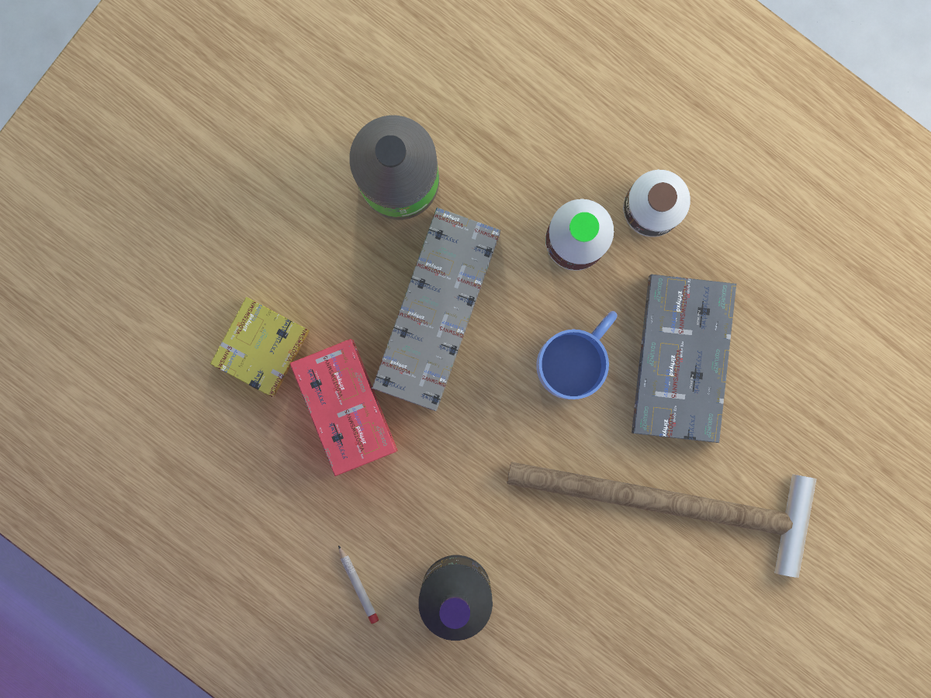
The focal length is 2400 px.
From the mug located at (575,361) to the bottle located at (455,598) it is 40 cm.
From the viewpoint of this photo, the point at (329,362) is 257 cm away.
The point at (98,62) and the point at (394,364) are 48 cm apart.
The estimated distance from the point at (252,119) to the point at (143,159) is 13 cm.
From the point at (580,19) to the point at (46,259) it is 65 cm.
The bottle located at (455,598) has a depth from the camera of 234 cm.
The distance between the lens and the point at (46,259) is 265 cm.
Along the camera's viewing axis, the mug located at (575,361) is 264 cm out.
